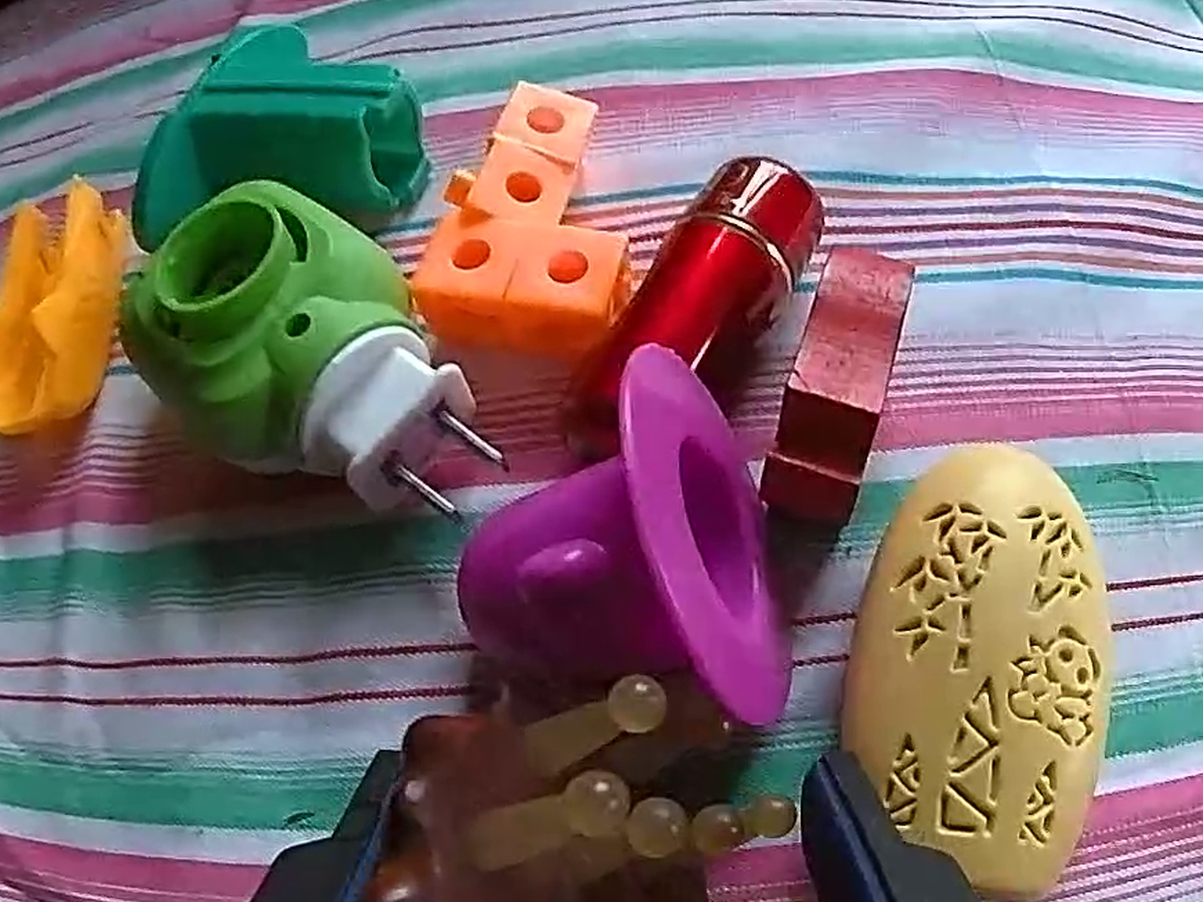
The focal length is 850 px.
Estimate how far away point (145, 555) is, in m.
0.159
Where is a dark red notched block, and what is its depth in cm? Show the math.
Pixel: (844, 361)
Endpoints: (791, 372), (884, 398)
Size in the image = √((884 − 791)² + (398 − 372)²) = 97 px
Actual size ≈ 1.5 cm
Distance from the camera = focal length × actual size / size in the image = 850 × 1.5 / 97 = 13.1 cm
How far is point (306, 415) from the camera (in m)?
0.138
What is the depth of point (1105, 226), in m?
0.168
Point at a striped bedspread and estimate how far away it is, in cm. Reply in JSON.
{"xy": [1144, 118], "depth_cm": 18.1}
